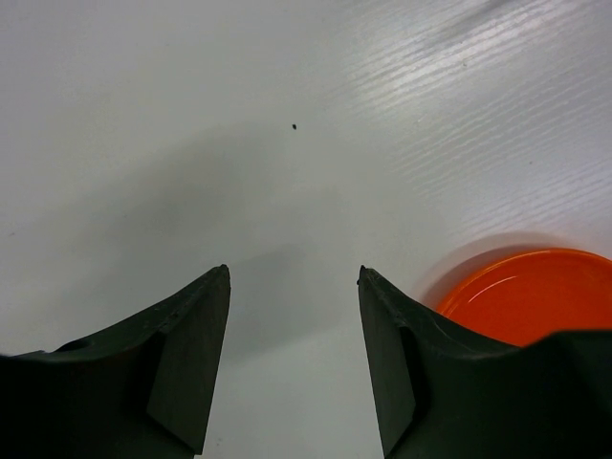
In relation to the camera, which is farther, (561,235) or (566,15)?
(561,235)

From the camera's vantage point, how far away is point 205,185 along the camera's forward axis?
8.98 inches

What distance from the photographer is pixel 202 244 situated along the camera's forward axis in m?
0.24

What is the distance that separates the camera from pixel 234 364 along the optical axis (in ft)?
0.86

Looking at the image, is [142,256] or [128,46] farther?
[142,256]

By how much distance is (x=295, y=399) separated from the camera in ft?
0.89

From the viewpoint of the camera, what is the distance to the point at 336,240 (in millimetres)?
235

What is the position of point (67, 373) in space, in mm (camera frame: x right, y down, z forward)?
(-33, 20, 51)

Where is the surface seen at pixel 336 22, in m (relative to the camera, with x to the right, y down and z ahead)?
(0.014, -0.112, 0.201)

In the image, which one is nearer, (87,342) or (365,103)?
(87,342)

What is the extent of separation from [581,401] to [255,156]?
0.677 feet

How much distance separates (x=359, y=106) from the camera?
0.21 metres

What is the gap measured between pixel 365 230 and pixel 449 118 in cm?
8.1

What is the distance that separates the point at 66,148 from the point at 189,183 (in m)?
0.08

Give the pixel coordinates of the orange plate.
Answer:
(531, 297)

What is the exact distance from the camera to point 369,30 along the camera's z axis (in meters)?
0.20

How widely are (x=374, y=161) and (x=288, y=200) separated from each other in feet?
0.18

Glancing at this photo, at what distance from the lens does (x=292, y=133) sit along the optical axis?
218mm
